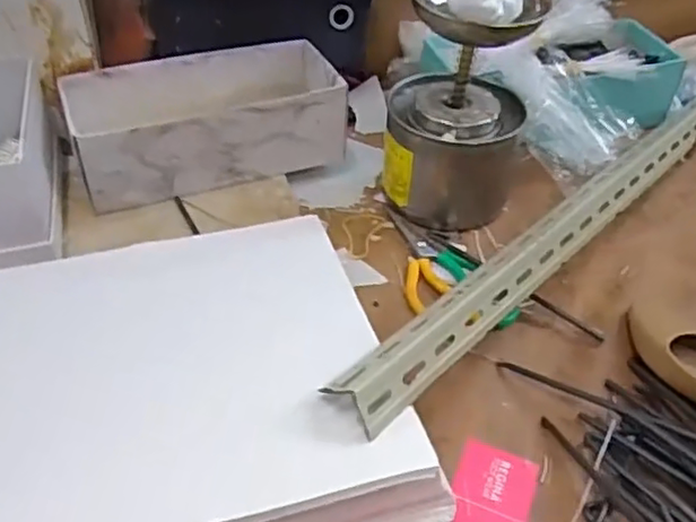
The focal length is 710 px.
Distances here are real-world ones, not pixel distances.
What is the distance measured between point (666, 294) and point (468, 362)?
221mm

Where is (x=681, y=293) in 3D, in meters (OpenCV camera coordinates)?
(0.321, 0.031, 0.680)

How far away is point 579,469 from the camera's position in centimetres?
52.9

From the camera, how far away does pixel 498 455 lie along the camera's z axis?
0.527 metres

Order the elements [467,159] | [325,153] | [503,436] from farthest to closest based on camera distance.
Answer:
1. [325,153]
2. [467,159]
3. [503,436]

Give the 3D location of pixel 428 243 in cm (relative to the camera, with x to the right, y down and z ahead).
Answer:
(8.0, -1.7, 70.4)

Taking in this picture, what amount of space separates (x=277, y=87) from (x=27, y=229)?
33.8 cm

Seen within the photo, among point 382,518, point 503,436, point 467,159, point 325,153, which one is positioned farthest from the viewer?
point 325,153

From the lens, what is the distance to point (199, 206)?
0.717m

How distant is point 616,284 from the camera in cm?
68.9

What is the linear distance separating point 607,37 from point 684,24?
213mm

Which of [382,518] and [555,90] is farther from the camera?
[555,90]

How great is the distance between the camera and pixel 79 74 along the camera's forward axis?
72.7cm

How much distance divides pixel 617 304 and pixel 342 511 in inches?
14.00

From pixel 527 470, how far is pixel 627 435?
9.5cm

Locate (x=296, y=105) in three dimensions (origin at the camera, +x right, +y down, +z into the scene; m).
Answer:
(-0.053, -0.161, 0.732)

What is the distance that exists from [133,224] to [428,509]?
399 millimetres

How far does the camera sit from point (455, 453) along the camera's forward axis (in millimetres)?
529

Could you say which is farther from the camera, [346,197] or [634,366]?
[346,197]

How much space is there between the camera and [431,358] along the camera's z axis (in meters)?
0.490

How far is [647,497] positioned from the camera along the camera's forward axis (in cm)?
50.4

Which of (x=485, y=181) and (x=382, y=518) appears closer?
(x=382, y=518)

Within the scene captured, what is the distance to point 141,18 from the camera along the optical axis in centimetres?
81.5
